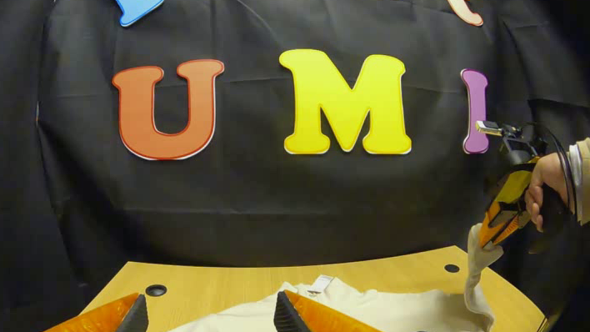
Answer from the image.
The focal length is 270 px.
camera to the wooden table located at x=217, y=285 distance pls 56.2 cm
which of the spot at x=335, y=289 and the spot at x=367, y=198 does the camera see from farther away the spot at x=367, y=198
Given the spot at x=325, y=287 and the spot at x=193, y=301, return the one farther from the camera. the spot at x=325, y=287
What's the length of the vector from the spot at x=325, y=287 to the wooden table located at x=217, y=285? 26.1 cm
